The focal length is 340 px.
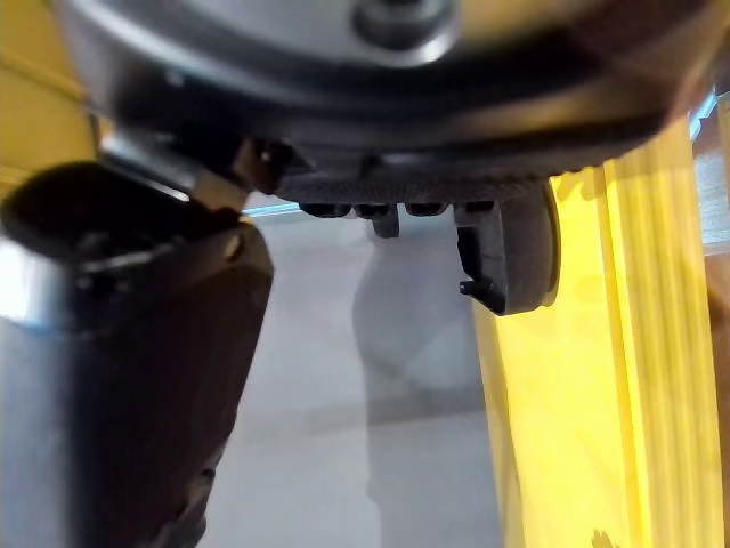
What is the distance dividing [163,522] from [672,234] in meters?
0.225

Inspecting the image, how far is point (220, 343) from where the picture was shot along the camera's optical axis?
0.061 metres

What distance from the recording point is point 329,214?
12.0 cm

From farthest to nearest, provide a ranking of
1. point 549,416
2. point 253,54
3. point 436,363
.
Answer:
point 436,363
point 549,416
point 253,54

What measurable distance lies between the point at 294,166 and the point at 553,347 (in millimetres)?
286

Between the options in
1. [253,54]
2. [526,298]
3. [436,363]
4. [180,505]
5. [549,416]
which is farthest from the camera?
[436,363]

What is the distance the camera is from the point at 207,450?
0.067 m

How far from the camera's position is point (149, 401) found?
4.9 cm

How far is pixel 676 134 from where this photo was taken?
0.538 feet

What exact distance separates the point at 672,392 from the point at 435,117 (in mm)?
214

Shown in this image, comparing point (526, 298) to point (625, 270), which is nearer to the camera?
point (625, 270)

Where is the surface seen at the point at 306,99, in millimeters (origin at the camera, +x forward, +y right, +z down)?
(45, -9, -24)

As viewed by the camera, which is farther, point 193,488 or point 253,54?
point 193,488

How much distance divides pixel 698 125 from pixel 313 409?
2.292 feet

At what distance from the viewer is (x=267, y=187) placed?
0.067 meters

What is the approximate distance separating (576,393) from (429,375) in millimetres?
453

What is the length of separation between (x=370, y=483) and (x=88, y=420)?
765mm

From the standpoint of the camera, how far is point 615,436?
0.210 metres

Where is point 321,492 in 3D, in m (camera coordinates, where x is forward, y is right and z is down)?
(0.702, -0.107, 0.428)

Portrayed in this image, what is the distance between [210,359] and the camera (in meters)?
0.060

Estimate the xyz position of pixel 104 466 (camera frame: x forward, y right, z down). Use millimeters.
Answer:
(44, -35, 24)

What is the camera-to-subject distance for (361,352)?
70.3cm

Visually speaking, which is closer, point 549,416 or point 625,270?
point 625,270
